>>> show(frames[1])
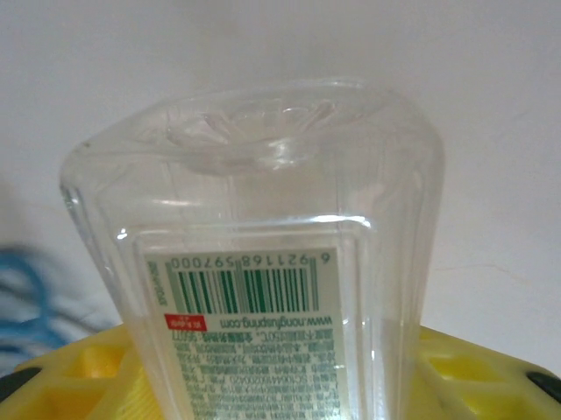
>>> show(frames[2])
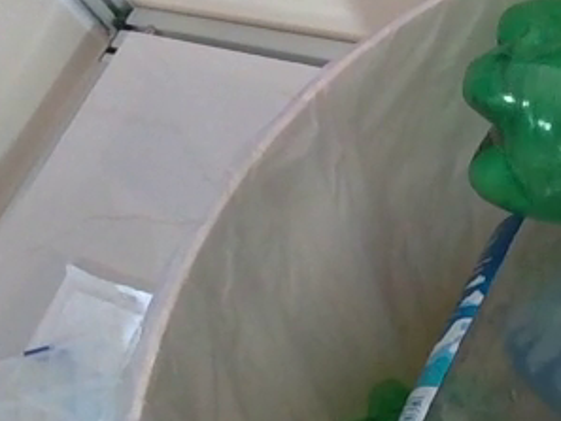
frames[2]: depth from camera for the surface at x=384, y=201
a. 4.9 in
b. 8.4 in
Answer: b
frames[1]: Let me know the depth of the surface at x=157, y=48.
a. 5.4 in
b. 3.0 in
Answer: a
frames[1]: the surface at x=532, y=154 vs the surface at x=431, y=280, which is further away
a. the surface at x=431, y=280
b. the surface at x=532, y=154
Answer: a
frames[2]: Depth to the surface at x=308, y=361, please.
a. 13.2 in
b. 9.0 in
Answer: b
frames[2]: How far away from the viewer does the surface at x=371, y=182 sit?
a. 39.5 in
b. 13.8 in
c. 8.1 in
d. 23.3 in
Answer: c
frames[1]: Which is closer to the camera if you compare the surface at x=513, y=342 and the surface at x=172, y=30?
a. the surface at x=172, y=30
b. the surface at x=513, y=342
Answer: a
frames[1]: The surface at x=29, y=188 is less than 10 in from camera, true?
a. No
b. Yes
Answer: b
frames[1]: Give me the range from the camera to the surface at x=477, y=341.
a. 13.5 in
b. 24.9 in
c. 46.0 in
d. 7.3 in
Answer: d
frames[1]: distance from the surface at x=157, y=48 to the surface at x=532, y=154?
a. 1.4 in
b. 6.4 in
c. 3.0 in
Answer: b
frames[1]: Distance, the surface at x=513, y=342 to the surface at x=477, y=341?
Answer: 0.7 in
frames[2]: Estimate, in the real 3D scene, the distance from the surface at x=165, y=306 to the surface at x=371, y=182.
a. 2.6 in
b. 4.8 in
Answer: a
